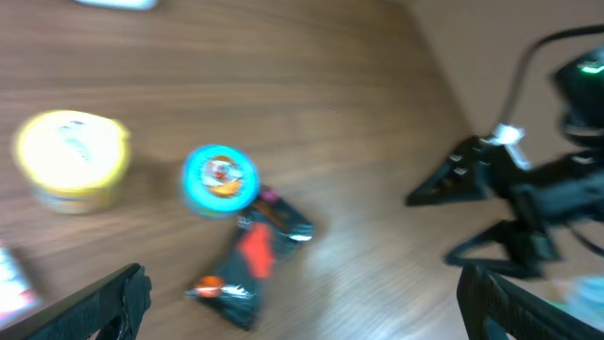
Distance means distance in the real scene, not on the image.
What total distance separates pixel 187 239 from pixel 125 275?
0.787 feet

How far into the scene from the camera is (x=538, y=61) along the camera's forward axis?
65.6 centimetres

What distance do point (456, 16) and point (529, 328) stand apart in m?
0.89

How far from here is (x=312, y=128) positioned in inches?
18.27

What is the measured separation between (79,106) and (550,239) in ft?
1.47

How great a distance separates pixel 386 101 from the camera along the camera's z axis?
1.976 ft

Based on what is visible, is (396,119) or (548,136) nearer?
(396,119)

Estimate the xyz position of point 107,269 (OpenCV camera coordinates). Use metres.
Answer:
(-0.168, 0.086, 0.267)

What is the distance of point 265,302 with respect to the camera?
1.088ft

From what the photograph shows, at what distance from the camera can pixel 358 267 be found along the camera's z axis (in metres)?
0.42

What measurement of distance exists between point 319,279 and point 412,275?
0.17 meters

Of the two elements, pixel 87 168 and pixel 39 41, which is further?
pixel 39 41

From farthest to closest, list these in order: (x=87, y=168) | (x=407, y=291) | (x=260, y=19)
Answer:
1. (x=260, y=19)
2. (x=407, y=291)
3. (x=87, y=168)

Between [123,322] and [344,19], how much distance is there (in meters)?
0.66

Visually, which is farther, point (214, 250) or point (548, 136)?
point (548, 136)

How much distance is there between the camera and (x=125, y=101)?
0.33 meters

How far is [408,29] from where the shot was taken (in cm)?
78.0

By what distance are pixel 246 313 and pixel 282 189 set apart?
0.15 meters

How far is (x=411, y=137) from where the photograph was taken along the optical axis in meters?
0.60

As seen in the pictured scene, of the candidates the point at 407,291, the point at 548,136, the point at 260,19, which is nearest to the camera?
the point at 407,291

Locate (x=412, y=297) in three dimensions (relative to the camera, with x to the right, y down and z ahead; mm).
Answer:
(161, 187, 452)

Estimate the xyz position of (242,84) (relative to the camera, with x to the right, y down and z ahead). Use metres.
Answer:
(-0.081, -0.116, 0.422)

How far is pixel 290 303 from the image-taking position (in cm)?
34.6
